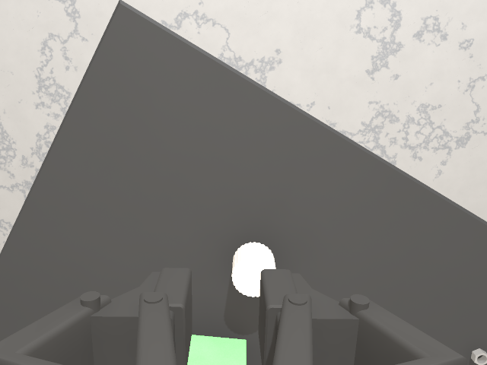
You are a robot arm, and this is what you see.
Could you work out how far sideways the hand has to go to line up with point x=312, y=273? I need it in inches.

2.3 inches to the right.

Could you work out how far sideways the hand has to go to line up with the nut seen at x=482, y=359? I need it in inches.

7.2 inches to the right.

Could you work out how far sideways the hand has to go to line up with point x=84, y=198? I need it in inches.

3.7 inches to the left.

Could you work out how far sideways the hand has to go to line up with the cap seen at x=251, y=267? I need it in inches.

0.6 inches to the right.

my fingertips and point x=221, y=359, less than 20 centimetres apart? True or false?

True.

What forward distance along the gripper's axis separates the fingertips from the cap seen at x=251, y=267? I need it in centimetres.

12.6 centimetres.

